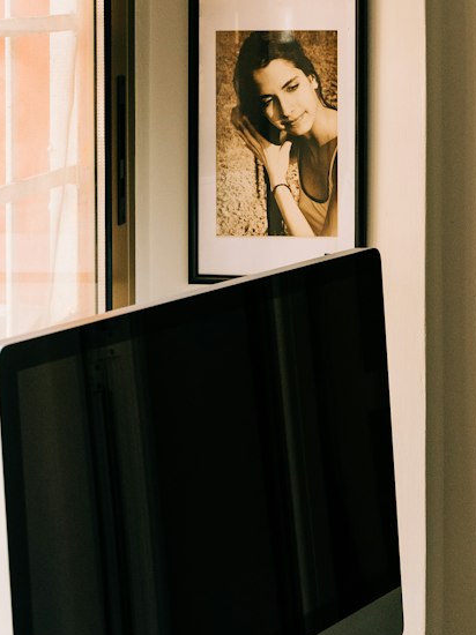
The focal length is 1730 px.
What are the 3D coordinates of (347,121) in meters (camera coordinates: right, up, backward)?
(0.14, 0.25, -2.25)

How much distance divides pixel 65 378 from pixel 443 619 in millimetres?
1115

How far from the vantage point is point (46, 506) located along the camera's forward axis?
1334 millimetres

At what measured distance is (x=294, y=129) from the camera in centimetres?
226

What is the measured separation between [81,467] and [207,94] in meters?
1.00

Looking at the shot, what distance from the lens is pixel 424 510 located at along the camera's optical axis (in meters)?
2.27

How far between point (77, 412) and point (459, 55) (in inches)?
43.0

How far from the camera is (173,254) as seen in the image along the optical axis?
2318 mm

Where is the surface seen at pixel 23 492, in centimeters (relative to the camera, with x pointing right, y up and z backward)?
(-16, -13, -131)

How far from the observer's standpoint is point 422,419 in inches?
88.6

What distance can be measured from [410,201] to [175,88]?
35cm

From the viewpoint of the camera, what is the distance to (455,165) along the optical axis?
7.57 ft

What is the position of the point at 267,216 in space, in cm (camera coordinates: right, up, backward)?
(4, 13, -227)

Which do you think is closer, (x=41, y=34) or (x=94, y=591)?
(x=94, y=591)

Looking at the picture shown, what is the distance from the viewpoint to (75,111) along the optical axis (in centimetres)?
212

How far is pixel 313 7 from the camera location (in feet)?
7.35

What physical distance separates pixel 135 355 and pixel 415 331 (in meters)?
0.85

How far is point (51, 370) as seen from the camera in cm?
135

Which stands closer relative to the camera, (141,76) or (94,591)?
(94,591)

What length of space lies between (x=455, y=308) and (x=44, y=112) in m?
0.65
